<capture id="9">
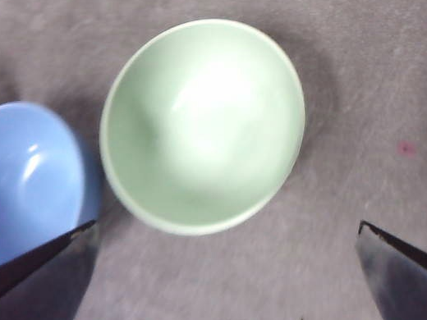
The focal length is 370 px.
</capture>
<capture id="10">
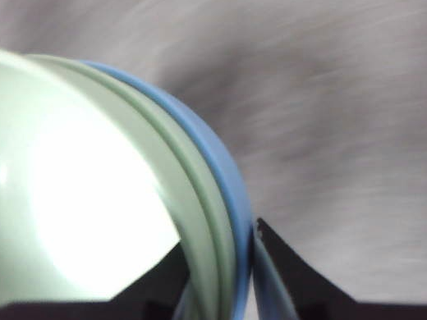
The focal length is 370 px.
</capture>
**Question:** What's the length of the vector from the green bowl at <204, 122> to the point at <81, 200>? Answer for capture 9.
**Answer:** 10.5 centimetres.

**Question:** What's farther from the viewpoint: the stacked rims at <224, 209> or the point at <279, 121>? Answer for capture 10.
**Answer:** The point at <279, 121>.

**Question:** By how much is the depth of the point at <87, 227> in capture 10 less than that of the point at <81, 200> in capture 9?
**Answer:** 9.6 centimetres.

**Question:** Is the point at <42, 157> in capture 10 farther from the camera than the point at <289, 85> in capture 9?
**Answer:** No.

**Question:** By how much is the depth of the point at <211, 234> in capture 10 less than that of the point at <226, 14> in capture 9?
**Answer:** 20.5 centimetres.

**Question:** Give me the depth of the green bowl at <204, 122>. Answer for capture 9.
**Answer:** 29.0 centimetres.

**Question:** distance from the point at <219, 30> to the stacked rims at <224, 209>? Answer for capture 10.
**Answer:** 15.8 centimetres.

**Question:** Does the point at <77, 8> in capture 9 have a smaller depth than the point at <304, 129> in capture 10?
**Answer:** No.

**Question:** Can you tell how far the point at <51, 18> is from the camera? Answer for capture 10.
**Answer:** 28.3 centimetres.

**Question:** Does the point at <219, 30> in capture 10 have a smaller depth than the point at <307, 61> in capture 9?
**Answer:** Yes.

